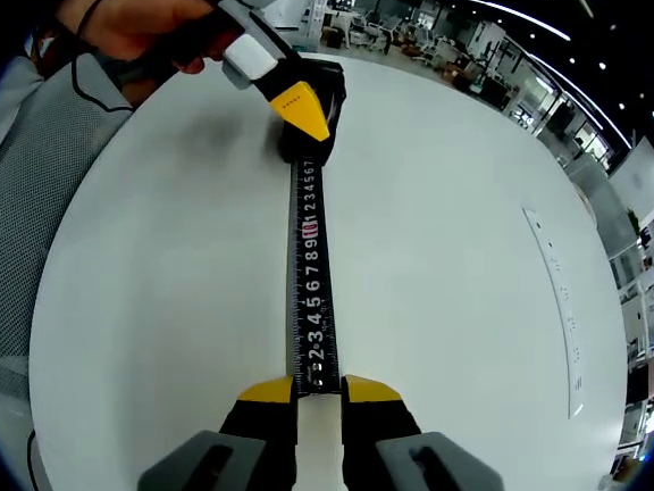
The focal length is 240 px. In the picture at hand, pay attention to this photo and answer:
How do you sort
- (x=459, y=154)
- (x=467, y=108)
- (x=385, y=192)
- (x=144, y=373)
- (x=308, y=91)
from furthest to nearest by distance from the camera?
1. (x=467, y=108)
2. (x=459, y=154)
3. (x=385, y=192)
4. (x=308, y=91)
5. (x=144, y=373)

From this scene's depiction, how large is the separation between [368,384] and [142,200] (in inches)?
8.70

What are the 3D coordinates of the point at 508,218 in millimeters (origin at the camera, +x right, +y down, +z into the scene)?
(228, -39, 239)

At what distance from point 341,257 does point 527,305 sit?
0.206 m

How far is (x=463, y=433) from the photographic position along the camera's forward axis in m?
0.113

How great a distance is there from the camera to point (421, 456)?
43mm

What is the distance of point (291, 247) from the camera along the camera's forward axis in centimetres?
16.0

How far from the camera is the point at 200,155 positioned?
200 millimetres

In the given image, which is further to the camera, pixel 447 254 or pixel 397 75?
pixel 397 75

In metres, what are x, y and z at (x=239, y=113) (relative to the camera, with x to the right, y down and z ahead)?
(-0.105, -0.163, 0.246)

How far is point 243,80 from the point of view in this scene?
135 millimetres

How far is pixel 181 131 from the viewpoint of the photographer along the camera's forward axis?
0.218 metres

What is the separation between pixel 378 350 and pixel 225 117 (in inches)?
11.22

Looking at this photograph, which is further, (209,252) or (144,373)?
(209,252)

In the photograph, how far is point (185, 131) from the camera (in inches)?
8.61

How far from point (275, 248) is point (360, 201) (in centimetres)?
8.2

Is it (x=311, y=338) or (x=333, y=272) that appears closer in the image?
(x=311, y=338)

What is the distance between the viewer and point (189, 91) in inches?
10.88

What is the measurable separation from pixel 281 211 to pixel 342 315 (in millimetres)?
89

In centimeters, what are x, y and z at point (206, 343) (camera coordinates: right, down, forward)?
(-7.3, 5.8, 12.3)

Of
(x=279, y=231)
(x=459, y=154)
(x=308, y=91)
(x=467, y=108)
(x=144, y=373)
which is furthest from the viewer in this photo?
(x=467, y=108)

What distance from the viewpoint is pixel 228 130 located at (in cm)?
22.5

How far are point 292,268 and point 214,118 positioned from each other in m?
0.219
